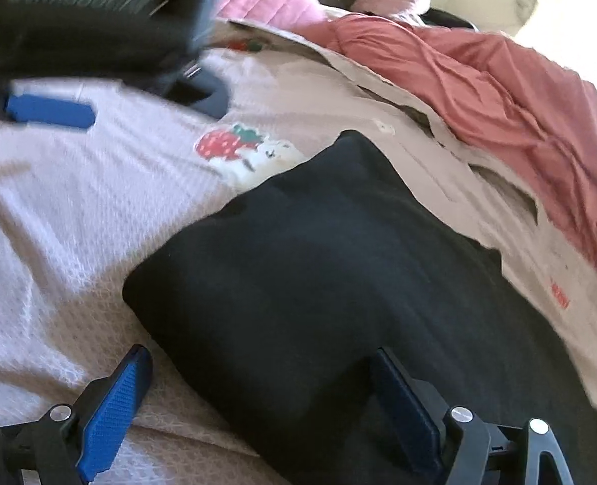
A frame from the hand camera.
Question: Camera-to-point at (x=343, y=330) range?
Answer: 4.5 in

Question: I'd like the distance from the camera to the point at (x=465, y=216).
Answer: 11.7 in

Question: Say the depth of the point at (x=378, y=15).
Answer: 32.7 in

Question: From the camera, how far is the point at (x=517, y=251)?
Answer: 11.7 in

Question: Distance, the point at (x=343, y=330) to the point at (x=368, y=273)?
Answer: 1.3 in

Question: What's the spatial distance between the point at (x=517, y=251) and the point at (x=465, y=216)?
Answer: 3.4 in

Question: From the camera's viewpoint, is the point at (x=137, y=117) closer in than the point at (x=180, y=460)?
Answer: No

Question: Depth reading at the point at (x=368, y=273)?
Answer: 5.4 in

